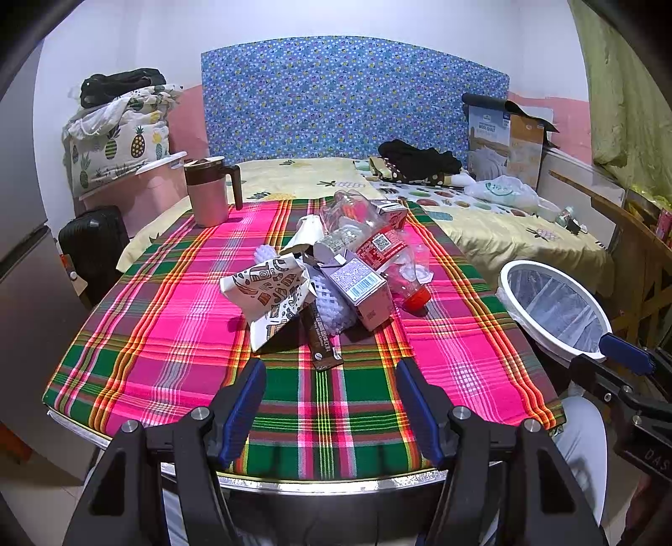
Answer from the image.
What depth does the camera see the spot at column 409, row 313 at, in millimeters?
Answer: Maybe 277mm.
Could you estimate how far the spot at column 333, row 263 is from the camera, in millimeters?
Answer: About 266mm.
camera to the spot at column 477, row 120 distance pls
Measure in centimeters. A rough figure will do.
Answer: It's about 108cm away.
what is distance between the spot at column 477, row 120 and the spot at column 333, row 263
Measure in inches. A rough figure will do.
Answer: Somewhere around 60in.
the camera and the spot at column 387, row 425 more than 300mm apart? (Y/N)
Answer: N
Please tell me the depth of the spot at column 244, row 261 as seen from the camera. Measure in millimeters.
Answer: It's roughly 363mm from the lens.
